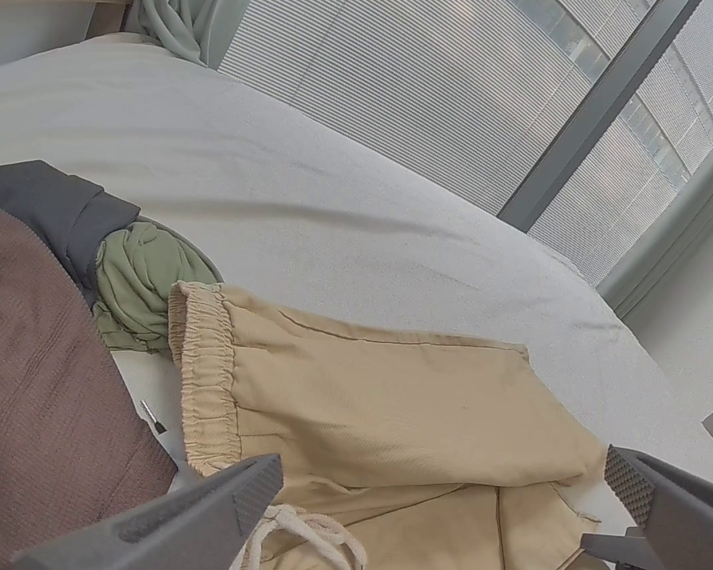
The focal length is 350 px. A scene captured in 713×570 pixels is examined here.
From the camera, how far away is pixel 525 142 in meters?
1.279

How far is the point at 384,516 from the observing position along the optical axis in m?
0.218

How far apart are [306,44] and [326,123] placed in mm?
277

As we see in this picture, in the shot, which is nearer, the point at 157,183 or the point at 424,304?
the point at 157,183

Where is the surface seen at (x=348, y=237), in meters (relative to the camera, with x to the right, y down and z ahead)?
(-0.012, -0.069, 0.516)

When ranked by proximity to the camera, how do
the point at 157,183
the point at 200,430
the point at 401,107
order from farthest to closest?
the point at 401,107
the point at 157,183
the point at 200,430

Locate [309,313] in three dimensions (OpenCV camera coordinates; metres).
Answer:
(-0.046, 0.027, 0.340)

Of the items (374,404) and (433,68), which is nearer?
(374,404)

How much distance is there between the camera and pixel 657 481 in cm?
5.3

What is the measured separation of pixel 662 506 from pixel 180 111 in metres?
0.748

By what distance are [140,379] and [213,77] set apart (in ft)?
3.022

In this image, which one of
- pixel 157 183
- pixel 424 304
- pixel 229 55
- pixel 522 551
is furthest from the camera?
pixel 229 55

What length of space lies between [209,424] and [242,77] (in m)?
1.179

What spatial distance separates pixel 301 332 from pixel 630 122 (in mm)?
1622

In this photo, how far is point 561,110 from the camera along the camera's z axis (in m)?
1.185

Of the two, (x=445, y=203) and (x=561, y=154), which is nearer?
(x=445, y=203)

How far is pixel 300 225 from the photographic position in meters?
0.476

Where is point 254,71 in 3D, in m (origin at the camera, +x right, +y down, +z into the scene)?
(-0.361, -0.687, 1.032)

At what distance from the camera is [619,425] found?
459mm

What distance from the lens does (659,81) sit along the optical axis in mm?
980

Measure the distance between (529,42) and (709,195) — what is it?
1.288 m

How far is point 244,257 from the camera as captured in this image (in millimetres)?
371

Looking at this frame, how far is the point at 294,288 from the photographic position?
0.372m
